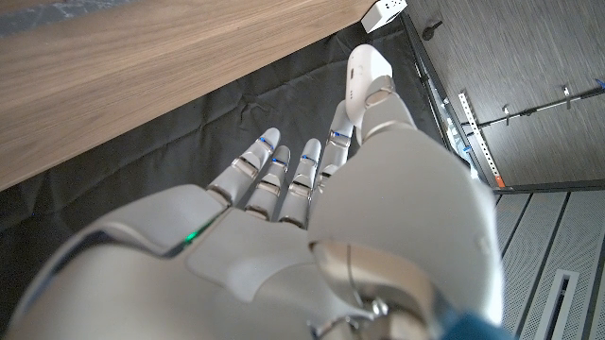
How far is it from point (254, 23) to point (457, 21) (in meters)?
1.845

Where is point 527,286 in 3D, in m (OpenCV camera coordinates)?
(1.235, 0.564, 1.171)

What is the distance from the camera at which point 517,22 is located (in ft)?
4.282

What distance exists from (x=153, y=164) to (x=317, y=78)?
0.467m

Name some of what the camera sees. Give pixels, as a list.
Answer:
- white case (363, 77)

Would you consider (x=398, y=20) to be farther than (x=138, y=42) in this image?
Yes

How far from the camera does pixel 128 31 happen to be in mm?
233

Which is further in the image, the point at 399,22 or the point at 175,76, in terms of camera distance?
the point at 399,22

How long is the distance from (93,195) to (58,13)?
11.82 inches

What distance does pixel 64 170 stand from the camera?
1.180 ft

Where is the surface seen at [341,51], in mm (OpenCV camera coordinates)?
(114, -377, 679)

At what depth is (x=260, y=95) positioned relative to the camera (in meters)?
0.535

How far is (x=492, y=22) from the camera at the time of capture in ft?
4.563

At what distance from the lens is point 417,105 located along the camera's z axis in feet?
2.861

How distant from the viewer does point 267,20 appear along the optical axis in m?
0.375

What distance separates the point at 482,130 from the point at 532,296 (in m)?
1.149

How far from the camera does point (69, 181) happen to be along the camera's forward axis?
0.362 meters

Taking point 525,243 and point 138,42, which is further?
point 525,243
